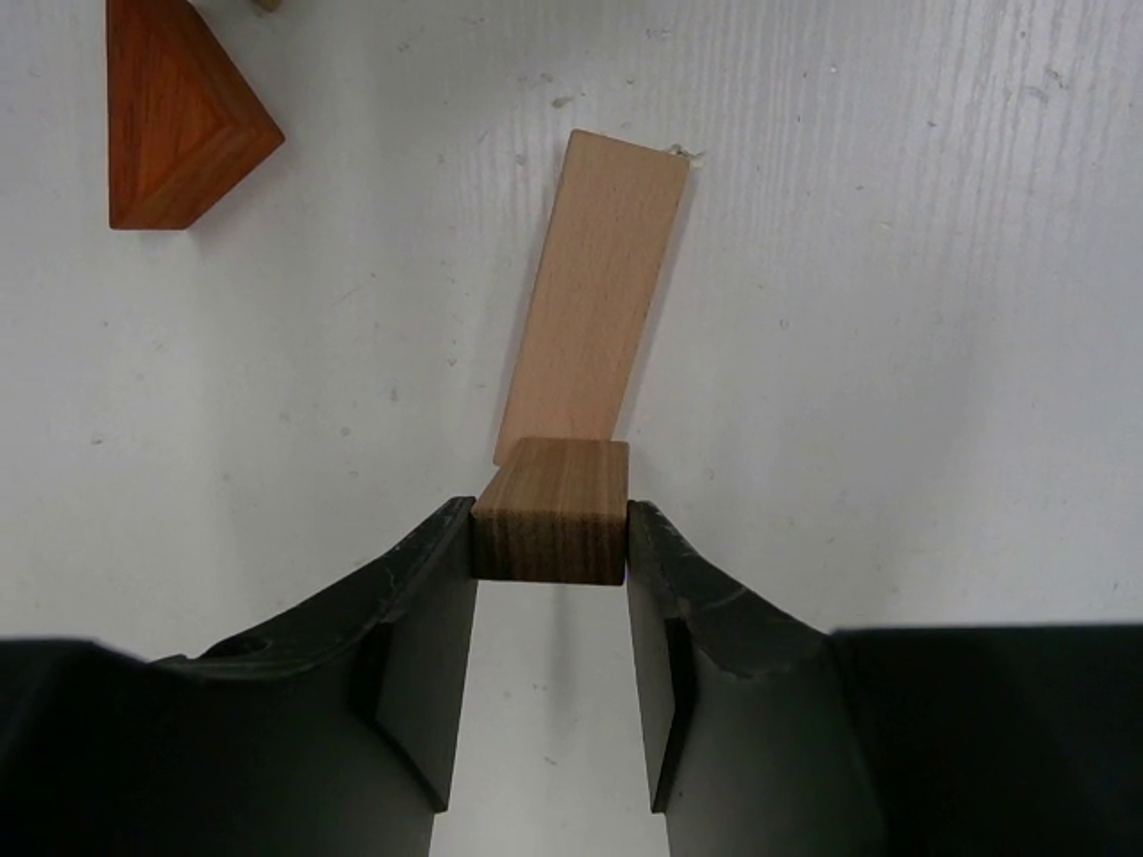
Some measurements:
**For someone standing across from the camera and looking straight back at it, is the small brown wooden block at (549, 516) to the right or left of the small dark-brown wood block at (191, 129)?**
left

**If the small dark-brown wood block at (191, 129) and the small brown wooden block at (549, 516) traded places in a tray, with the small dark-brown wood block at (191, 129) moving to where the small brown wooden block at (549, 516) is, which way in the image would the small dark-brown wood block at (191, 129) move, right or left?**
right

